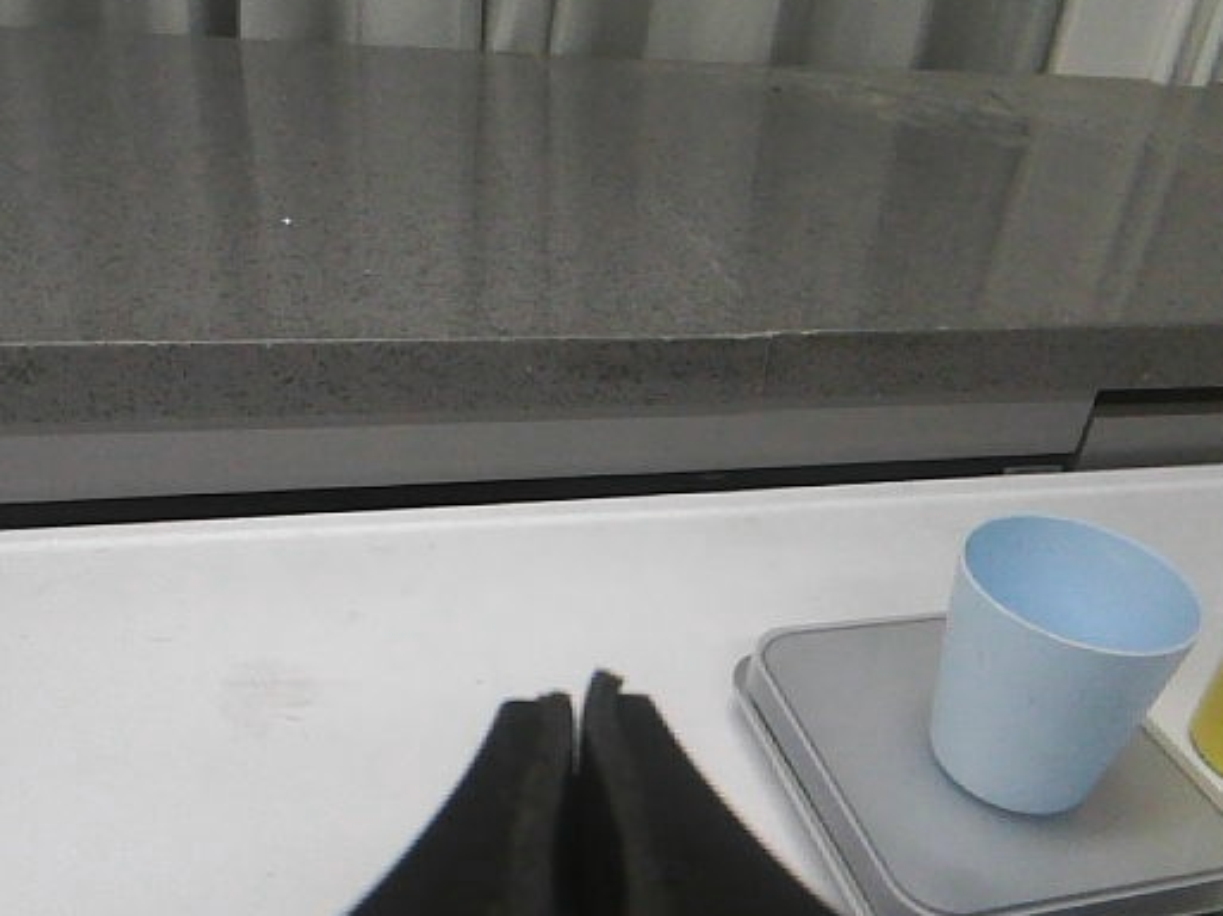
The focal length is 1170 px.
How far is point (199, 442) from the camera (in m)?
0.562
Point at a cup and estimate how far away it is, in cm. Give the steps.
Pixel: (1057, 709)
Edge pixels: (1007, 809), (1100, 529)
Apparent size = sqrt((1100 - 1007)^2 + (809 - 529)^2) = 295 px
True size: about 10.1 cm
Depth = focal length * true size / apparent size = 1170 * 10.1 / 295 = 40.1 cm
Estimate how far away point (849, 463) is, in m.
0.662
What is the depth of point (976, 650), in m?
0.381
